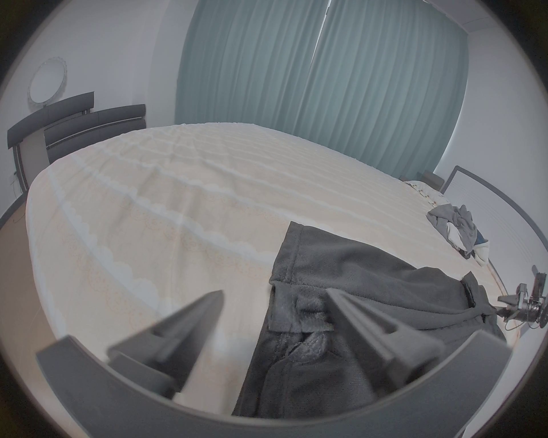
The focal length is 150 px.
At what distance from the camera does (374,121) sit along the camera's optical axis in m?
1.102

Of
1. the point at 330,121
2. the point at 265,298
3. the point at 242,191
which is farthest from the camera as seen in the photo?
the point at 330,121

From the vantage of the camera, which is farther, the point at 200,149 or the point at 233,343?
the point at 200,149

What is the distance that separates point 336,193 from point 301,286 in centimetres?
25.3

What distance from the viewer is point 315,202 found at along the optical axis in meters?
0.246

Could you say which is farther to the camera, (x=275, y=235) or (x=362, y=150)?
(x=362, y=150)

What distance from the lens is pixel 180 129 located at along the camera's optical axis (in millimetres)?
472

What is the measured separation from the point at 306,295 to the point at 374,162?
171.4 cm

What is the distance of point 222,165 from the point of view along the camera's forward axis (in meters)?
0.273

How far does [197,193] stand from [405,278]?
301 mm

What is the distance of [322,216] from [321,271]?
0.341ft

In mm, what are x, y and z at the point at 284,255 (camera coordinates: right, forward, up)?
(11, 138, -35)

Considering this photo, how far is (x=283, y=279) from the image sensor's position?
0.118 meters

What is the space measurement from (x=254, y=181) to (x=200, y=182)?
0.291ft

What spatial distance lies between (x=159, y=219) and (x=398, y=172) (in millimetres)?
1973

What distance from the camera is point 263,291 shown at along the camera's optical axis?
0.356 ft

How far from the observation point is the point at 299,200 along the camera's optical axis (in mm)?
237

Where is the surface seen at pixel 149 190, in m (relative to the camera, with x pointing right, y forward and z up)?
(-0.166, 0.163, 0.038)

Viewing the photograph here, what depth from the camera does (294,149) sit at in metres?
0.599

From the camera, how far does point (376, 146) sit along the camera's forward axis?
1226 mm

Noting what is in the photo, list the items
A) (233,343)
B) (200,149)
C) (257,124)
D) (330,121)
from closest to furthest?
(233,343) → (200,149) → (330,121) → (257,124)

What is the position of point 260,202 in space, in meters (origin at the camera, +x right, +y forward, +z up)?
(-0.017, 0.203, 0.023)
